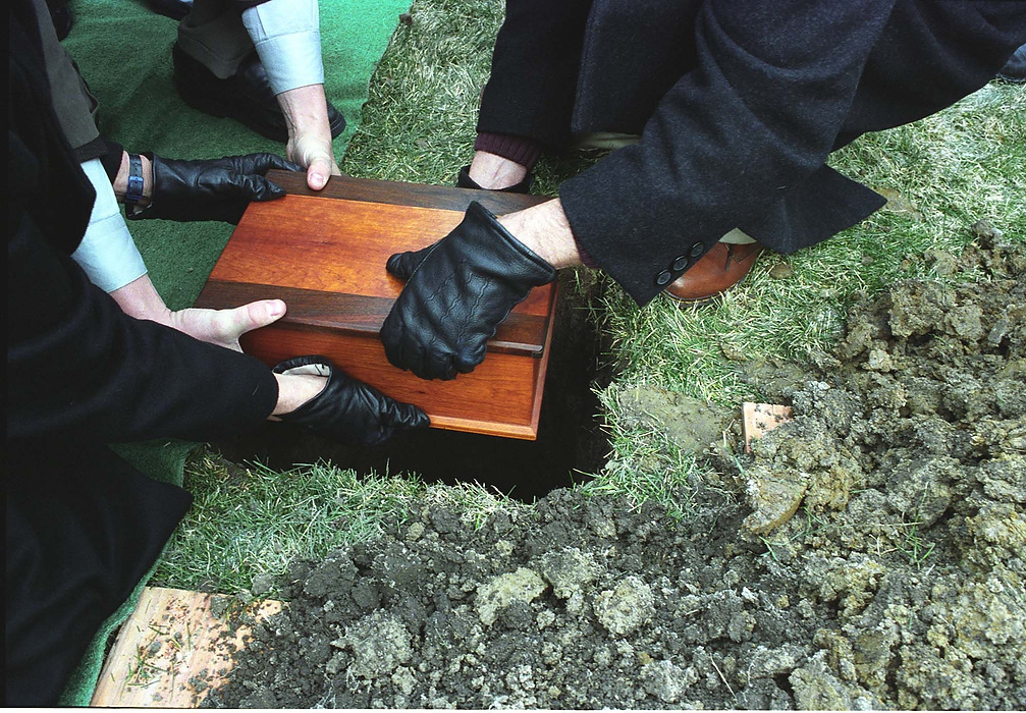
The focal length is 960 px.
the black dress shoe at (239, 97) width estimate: 10.5 cm
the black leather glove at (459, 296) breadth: 12.0 cm
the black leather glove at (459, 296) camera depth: 92.9 cm
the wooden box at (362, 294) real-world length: 37.0 cm
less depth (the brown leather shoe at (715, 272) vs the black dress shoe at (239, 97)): The brown leather shoe
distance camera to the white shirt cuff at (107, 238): 98.9 cm
